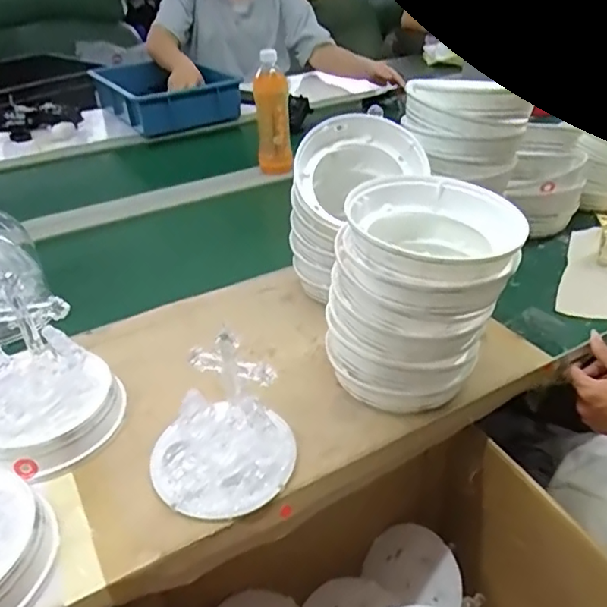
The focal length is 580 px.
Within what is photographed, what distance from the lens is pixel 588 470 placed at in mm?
700

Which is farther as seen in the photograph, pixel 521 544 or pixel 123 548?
pixel 521 544

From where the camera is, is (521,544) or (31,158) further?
(31,158)

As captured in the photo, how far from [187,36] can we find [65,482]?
136.6 centimetres

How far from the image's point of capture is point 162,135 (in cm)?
128.3

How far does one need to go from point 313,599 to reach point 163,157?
1.023 m

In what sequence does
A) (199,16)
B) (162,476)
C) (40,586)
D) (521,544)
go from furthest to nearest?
(199,16) → (521,544) → (162,476) → (40,586)

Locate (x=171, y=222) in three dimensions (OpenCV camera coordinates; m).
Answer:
(-0.240, -0.146, 1.047)

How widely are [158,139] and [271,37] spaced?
56.9cm

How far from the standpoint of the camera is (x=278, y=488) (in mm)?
503

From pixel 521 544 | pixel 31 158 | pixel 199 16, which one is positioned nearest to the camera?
pixel 521 544

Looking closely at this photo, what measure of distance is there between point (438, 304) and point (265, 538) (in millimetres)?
250

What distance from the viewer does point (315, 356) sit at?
0.658 metres

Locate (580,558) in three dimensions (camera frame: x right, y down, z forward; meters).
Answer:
(0.272, 0.250, 0.568)

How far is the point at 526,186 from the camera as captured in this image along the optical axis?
0.811 m

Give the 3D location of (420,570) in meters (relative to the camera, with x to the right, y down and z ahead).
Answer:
(0.136, 0.310, 0.671)

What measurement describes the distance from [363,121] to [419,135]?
72 millimetres

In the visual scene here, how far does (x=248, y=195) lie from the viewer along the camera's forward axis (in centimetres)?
111.0

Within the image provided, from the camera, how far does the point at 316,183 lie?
71.7 centimetres

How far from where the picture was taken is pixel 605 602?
0.547 m

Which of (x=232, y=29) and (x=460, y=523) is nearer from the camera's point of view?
(x=460, y=523)

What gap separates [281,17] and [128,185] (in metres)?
0.677

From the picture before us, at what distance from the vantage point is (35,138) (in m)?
1.264
